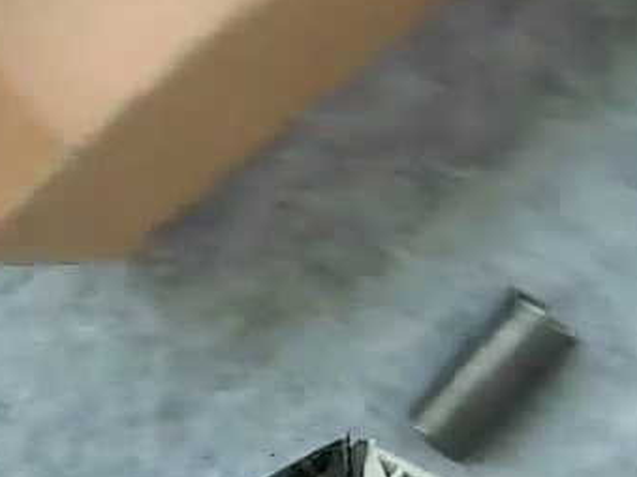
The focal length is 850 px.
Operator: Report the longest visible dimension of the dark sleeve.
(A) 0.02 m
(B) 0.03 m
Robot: B
